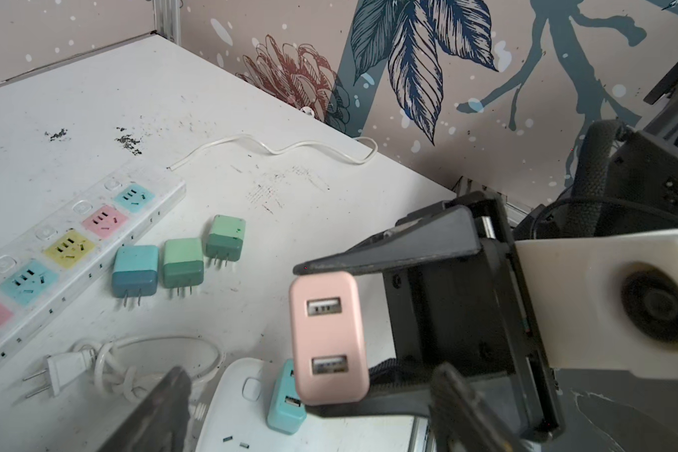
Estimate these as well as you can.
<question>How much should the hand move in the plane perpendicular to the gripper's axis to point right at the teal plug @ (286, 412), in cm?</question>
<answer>left: 1.5 and down: 16.7</answer>
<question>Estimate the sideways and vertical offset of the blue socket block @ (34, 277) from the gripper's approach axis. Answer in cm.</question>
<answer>left: 25.4 and down: 12.3</answer>
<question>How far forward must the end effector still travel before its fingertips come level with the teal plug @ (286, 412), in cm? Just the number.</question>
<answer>9.4</answer>
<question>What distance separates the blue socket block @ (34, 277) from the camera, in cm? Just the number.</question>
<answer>31.4</answer>
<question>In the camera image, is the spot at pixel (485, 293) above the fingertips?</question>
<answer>yes</answer>
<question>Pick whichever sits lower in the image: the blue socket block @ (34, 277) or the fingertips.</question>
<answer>the fingertips</answer>
